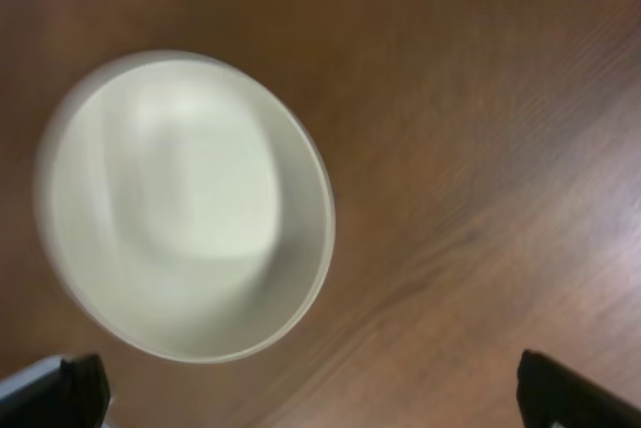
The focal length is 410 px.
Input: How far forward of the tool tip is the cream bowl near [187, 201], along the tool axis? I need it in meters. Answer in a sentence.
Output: Moving straight along its axis, the tool tip reaches the level of the cream bowl near [187, 201] after 0.224 meters.
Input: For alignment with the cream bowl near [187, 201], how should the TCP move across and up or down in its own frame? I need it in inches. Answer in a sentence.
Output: The alignment correction needed for the cream bowl near [187, 201] in the end effector's frame is 3.6 inches to the left and 1.7 inches down.
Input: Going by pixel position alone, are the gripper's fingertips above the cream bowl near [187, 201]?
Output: No.
